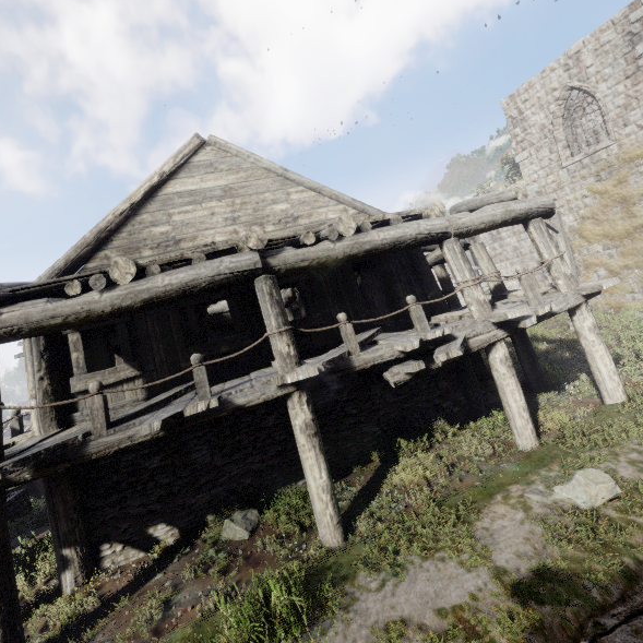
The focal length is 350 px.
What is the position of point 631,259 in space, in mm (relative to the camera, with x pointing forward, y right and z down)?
(14303, 13006, -2632)

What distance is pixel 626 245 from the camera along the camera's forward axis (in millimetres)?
14343

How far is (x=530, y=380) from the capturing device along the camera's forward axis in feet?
32.8

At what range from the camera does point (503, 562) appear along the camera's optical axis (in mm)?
4264

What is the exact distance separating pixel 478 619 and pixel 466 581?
1.58 ft

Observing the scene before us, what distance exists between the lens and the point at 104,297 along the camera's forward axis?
227 inches

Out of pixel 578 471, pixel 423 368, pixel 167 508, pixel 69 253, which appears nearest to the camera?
pixel 578 471

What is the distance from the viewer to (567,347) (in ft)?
44.3

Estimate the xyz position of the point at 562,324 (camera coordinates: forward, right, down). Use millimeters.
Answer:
(16847, 11803, 131)

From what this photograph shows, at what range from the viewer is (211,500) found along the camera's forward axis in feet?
24.5

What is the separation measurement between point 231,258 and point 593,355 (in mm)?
7991

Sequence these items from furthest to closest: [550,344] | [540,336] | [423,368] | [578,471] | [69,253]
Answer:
1. [540,336]
2. [550,344]
3. [69,253]
4. [423,368]
5. [578,471]

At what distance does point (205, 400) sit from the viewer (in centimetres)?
564

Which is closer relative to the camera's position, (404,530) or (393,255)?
(404,530)

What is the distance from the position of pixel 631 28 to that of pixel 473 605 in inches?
758

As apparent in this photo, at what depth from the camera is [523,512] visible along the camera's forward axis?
499cm

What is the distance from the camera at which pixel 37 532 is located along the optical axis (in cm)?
1007

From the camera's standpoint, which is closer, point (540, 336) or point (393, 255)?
point (393, 255)

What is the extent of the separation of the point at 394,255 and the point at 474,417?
4.79 metres

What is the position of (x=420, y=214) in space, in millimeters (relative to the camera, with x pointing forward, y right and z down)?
(7711, 2230, -2411)

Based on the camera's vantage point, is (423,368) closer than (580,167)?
Yes

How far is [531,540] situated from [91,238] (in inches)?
388

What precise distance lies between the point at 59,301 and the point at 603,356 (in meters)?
10.6
